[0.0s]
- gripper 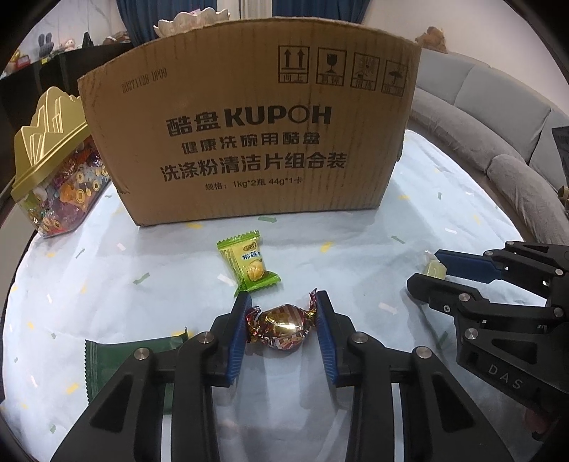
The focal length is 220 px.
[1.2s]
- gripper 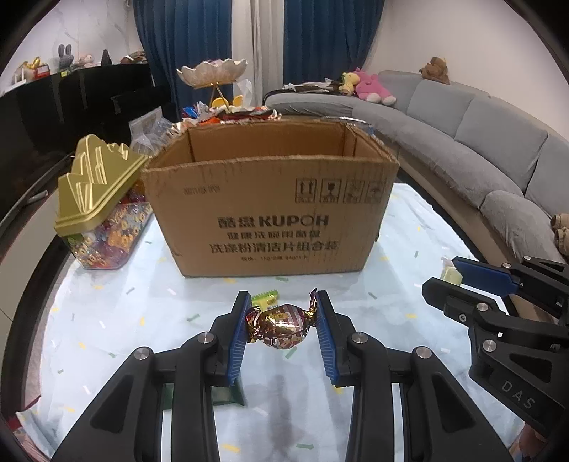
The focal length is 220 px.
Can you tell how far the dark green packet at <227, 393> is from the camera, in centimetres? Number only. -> 15.4
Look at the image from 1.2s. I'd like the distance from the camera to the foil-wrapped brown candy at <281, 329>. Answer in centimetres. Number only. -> 9.9
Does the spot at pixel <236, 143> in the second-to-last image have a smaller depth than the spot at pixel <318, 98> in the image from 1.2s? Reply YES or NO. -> YES
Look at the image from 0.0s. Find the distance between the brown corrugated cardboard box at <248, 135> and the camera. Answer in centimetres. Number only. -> 12.4
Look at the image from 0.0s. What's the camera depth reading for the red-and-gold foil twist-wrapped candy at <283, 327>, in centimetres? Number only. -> 10.0
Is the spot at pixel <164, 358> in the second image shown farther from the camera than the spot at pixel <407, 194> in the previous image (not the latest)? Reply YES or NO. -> NO
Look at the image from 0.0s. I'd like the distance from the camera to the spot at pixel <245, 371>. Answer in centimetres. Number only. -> 10.5
